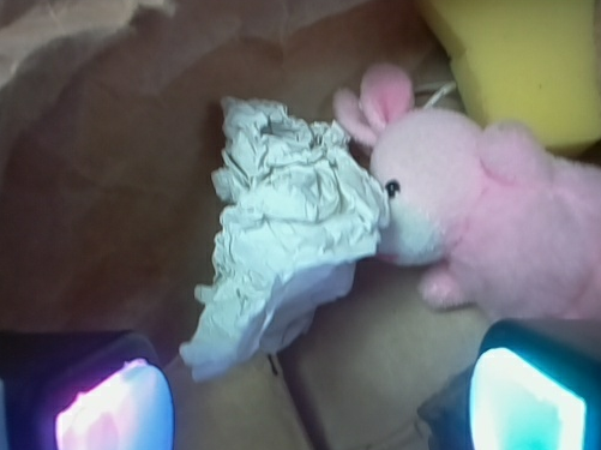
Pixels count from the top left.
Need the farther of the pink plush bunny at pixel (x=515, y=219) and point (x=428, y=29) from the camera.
point (x=428, y=29)
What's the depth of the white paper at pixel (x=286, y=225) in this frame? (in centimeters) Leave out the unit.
8.8
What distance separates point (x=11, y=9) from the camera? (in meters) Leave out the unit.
0.066
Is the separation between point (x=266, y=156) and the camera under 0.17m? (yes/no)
Yes.
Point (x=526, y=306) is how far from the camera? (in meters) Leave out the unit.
0.085
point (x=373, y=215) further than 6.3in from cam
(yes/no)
No.
